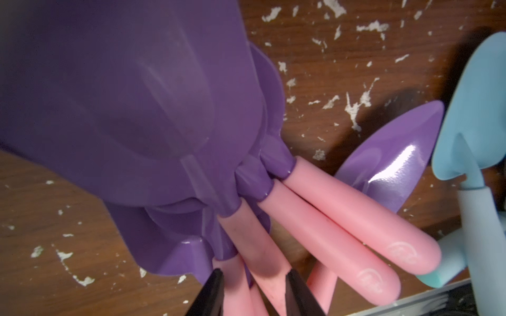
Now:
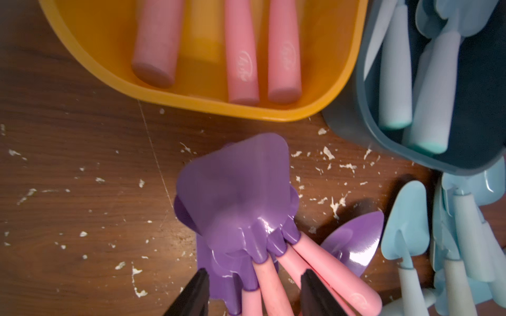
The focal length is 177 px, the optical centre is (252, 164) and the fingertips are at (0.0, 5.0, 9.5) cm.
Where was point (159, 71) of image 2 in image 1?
out of view
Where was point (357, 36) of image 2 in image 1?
out of view
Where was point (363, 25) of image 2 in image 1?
out of view
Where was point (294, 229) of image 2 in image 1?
[284, 153]
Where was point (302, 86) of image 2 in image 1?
out of view
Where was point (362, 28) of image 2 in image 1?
out of view
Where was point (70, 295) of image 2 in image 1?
out of view
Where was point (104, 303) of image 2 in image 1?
[41, 300]
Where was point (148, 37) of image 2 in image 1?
out of view
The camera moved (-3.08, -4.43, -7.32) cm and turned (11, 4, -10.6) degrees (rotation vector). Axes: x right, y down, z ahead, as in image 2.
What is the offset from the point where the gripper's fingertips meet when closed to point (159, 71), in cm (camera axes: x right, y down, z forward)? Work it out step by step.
Same point in image 1: out of view, so can't triangulate
Estimated depth ≈ 12.0 cm
Right of the camera ≈ -6.3 cm
Down from the camera ≈ -6.0 cm
Offset = (right, down, depth) − fingertips = (-6.3, -6.0, 12.0) − (0.0, 5.0, 9.5) = (-6.3, -11.0, 2.5) cm
Would closing now pinch that exact spot? no
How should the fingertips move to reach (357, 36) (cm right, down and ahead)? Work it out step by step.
Same point in image 1: out of view, so can't triangulate
Estimated depth ≈ 10.6 cm
Right of the camera ≈ 6.3 cm
Down from the camera ≈ -7.2 cm
Offset = (right, down, depth) − fingertips = (6.3, -7.2, 10.6) − (0.0, 5.0, 9.5) = (6.3, -12.2, 1.1) cm
Would closing now pinch that exact spot? no
